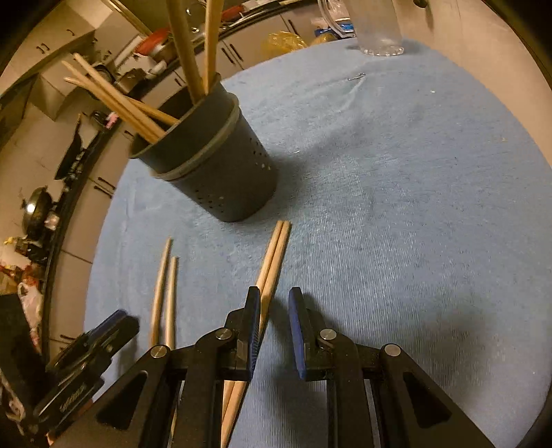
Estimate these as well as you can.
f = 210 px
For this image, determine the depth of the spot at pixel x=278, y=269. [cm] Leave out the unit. 14.2
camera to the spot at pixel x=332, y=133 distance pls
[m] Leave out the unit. 0.171
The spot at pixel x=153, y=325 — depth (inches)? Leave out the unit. 6.7
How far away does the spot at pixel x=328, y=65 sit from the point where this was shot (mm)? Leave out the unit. 226
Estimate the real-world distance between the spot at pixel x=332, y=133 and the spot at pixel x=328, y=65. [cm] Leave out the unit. 17.0
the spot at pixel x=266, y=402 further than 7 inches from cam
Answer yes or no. no
